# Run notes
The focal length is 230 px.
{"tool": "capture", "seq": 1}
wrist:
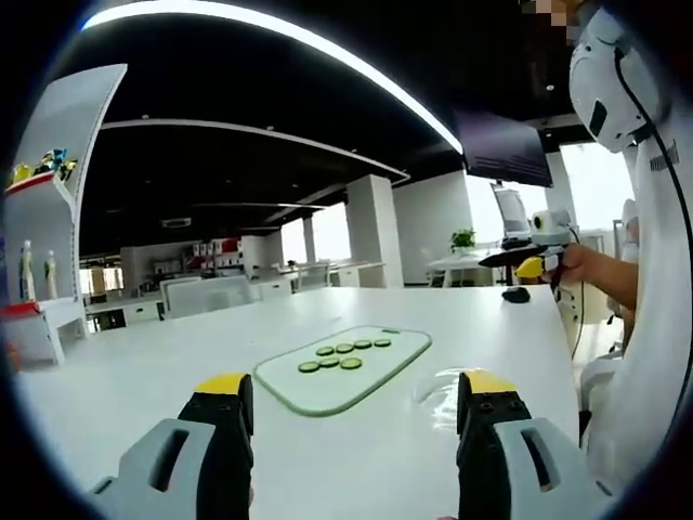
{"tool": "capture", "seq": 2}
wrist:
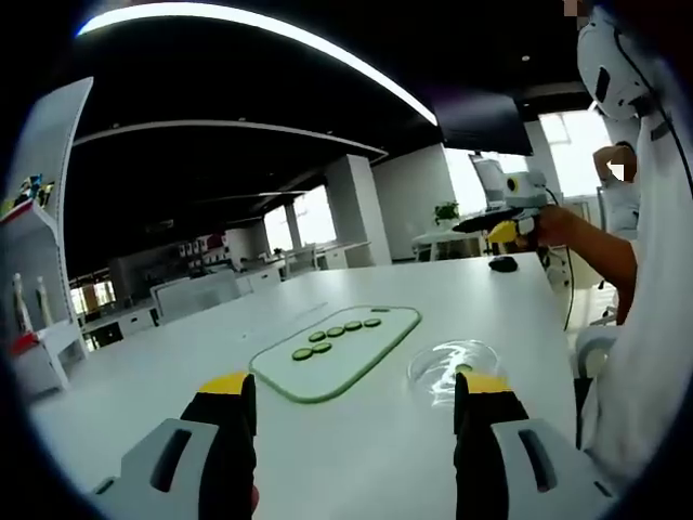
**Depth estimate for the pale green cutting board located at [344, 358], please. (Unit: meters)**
around 0.31 m

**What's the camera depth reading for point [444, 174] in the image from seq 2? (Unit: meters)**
around 4.46 m

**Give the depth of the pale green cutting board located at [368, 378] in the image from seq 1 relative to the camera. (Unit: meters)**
around 0.28 m

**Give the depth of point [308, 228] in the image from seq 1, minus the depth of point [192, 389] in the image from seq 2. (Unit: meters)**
5.74 m

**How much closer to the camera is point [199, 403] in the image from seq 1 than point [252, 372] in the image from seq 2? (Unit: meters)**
0.25 m

